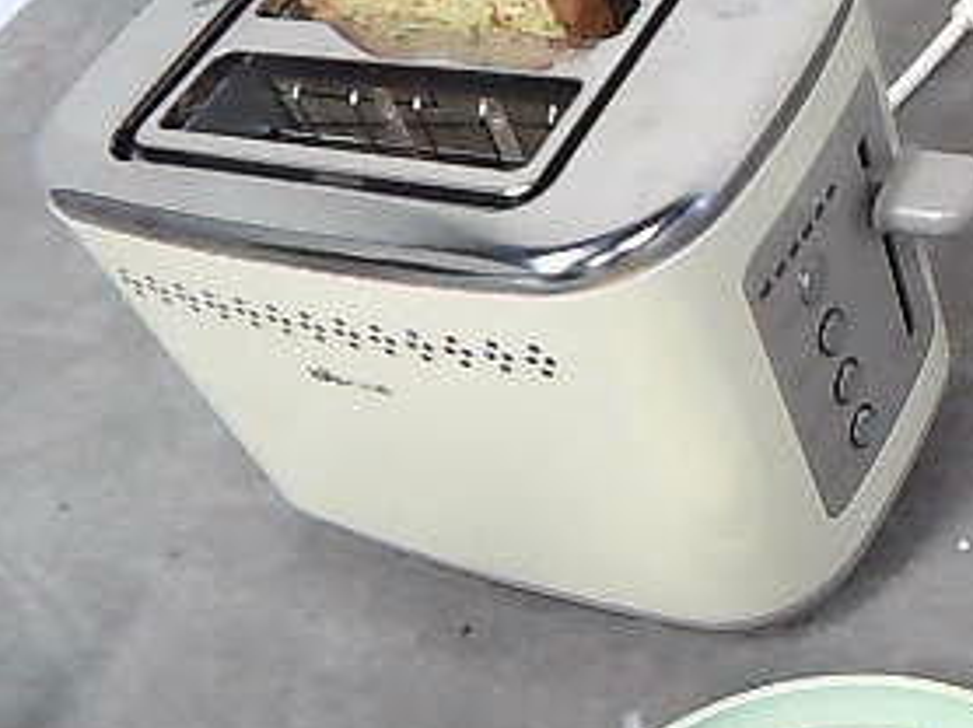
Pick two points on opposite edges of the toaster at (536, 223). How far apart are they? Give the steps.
Actual span ≈ 28.5 cm
Endpoints: (51, 124), (939, 305)
Span in the image = √((939 − 51)² + (305 − 124)²) = 906 px
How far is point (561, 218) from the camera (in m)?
0.390
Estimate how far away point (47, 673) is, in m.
0.613
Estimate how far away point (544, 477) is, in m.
0.463
